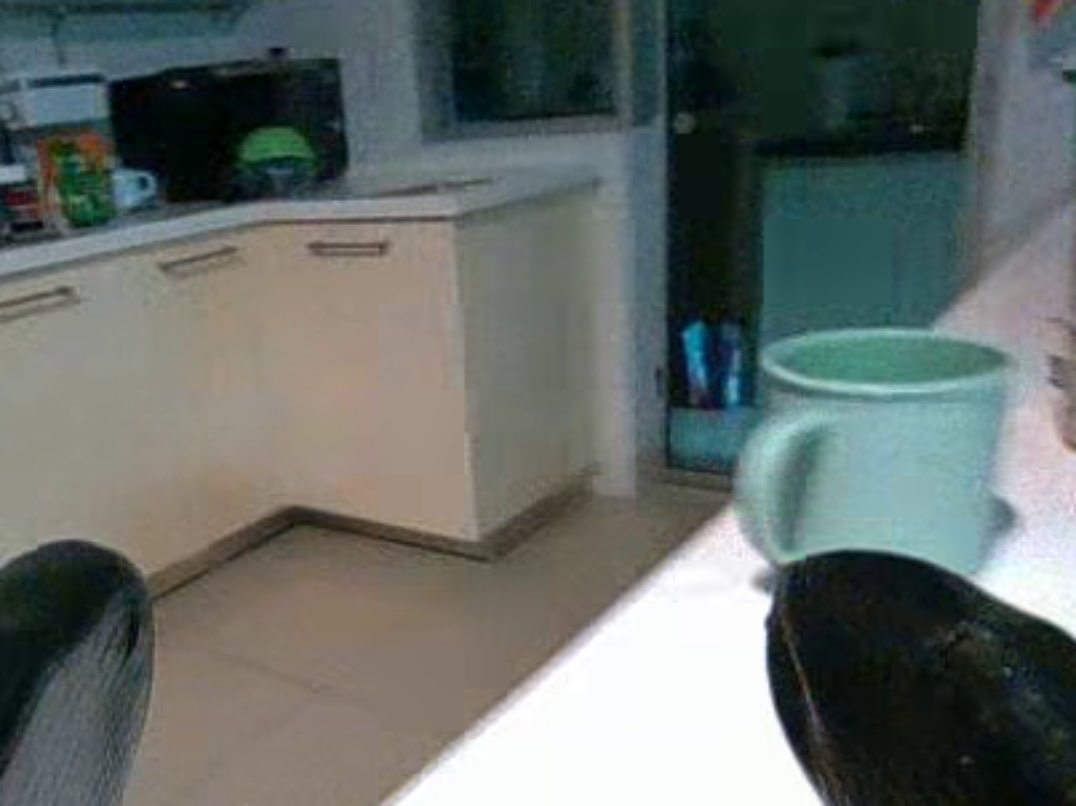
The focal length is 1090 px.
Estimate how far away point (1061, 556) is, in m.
0.359
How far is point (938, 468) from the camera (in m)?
0.330
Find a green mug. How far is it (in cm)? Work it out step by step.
Position in the image: (879, 444)
Opposite edges: (745, 441), (998, 455)
Size in pixels = sqrt((998 - 745)^2 + (455 - 441)^2) = 253 px
True size: about 7.5 cm
Distance = focal length * true size / size in pixels = 1090 * 7.5 / 253 = 32.3 cm
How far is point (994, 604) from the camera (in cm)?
8.1
